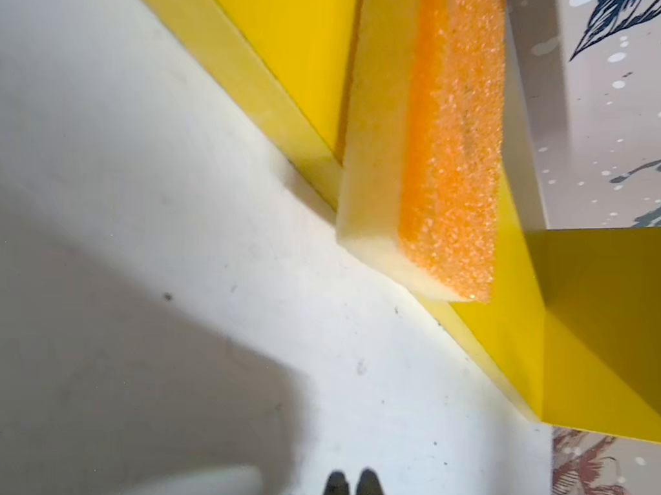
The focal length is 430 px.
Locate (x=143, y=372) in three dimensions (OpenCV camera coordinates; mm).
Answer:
(-29, 18, 70)

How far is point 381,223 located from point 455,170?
0.101ft

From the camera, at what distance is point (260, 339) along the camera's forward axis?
0.094 meters

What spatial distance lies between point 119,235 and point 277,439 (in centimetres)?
5.6

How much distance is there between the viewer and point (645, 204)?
0.630 metres

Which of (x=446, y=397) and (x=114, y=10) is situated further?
(x=446, y=397)

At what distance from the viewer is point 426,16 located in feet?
0.307

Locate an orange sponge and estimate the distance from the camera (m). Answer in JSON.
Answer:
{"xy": [442, 84], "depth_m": 0.094}

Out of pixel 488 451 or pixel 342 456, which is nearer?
pixel 342 456

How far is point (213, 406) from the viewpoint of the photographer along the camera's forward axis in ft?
0.271

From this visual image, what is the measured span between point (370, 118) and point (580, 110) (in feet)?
1.693

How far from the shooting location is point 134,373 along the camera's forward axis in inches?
2.72

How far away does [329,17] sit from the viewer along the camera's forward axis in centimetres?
9.5

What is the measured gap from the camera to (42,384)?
2.29 inches

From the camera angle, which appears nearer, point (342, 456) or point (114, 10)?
point (114, 10)

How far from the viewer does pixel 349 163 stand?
0.306 feet

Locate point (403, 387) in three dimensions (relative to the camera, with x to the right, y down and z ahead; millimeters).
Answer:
(27, 48, 159)

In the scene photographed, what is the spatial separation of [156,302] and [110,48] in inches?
1.45
